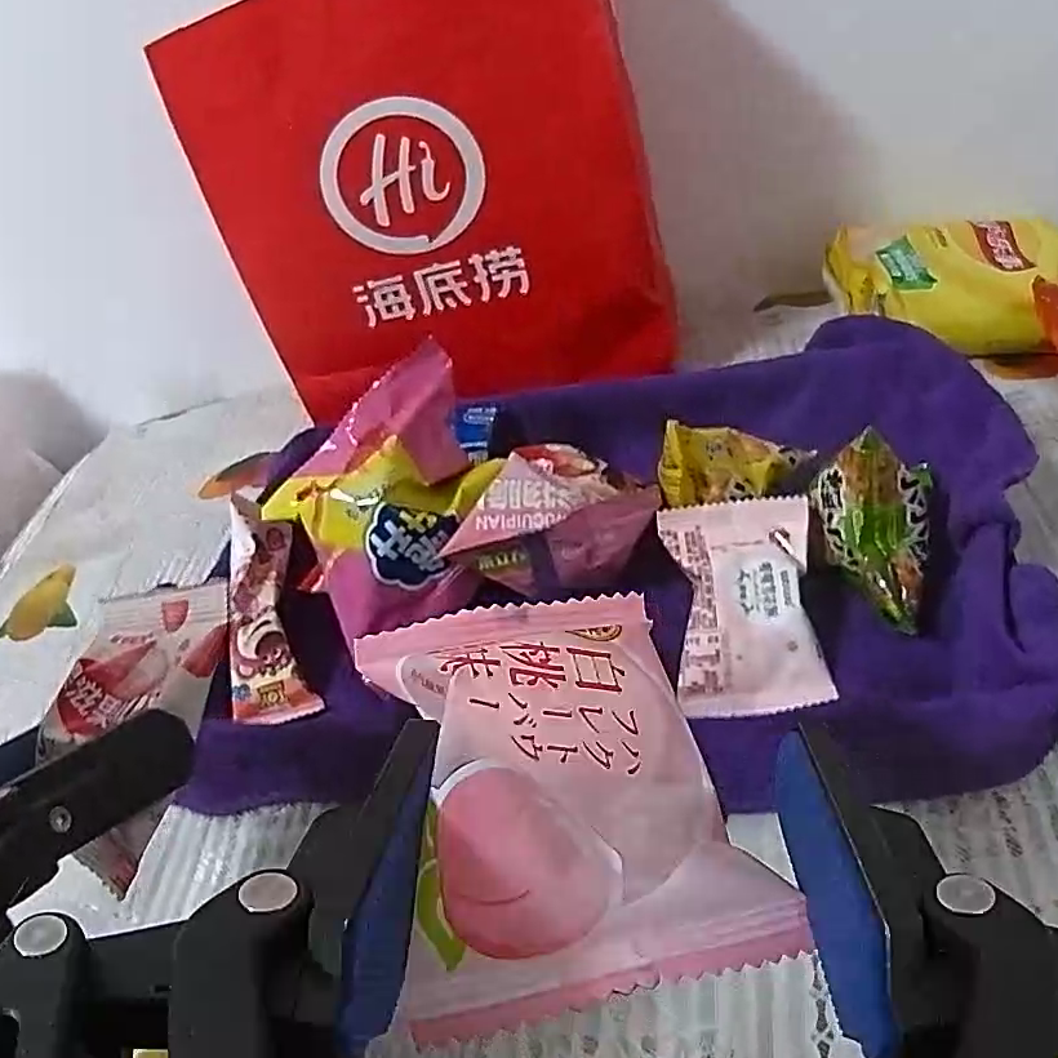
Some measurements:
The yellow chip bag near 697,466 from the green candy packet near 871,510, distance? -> About 2.6 inches.
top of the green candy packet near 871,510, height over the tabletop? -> About 2.6 inches.
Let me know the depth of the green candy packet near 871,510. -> About 10.1 inches.
